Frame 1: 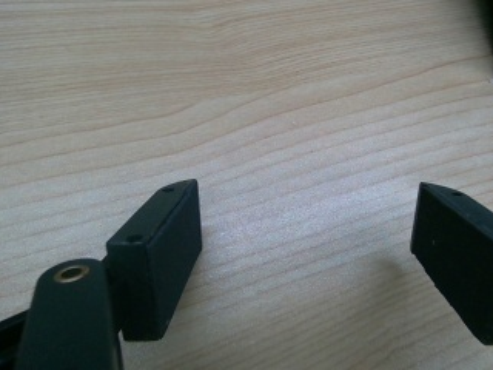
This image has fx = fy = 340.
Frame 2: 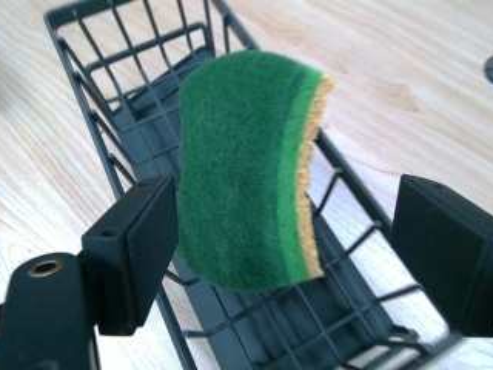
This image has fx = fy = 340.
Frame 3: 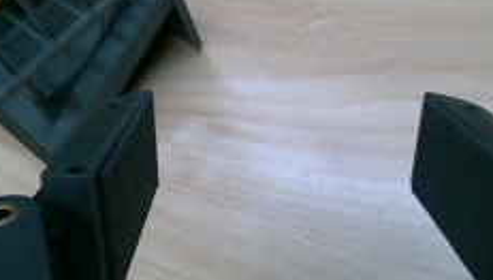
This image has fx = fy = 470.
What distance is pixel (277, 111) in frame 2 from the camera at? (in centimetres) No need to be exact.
13 centimetres
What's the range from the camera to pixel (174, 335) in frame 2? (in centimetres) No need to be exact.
12 centimetres
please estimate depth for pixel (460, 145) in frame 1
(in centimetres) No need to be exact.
13 centimetres
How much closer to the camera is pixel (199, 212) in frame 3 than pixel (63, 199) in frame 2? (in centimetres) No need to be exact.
6 centimetres
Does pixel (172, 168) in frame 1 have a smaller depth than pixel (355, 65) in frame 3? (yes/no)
yes
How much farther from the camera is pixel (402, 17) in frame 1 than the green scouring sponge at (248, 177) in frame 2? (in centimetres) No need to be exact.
4 centimetres
